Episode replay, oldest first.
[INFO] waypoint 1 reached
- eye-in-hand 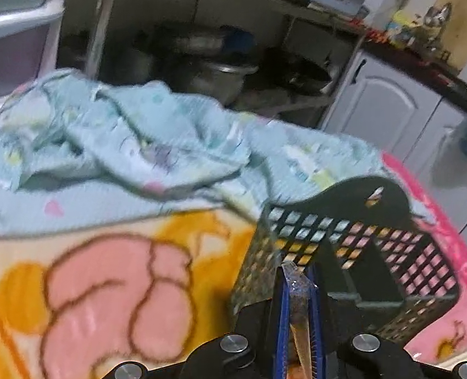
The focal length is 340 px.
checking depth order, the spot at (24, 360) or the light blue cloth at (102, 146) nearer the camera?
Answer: The spot at (24, 360)
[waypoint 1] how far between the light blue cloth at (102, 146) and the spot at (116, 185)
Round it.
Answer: 0.05 m
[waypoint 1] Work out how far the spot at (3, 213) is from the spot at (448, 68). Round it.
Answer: 1.96 m
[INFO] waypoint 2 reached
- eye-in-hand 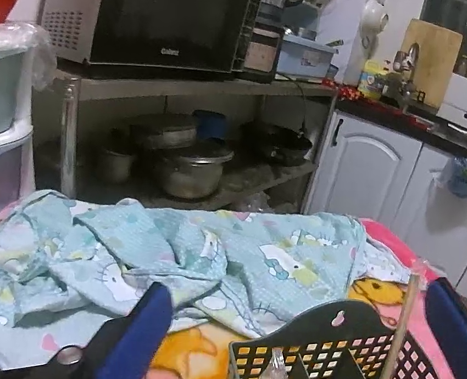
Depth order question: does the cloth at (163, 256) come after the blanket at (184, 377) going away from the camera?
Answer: Yes
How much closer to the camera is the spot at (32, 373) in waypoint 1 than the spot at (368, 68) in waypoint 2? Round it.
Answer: 1.53 m
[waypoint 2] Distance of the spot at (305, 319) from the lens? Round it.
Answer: 0.24 m
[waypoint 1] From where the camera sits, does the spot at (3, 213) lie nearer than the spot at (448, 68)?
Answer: Yes
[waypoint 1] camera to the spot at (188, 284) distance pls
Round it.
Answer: 0.31 m
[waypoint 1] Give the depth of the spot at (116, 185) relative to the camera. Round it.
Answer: 0.37 m
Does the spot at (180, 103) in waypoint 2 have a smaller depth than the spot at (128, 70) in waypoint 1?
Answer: No
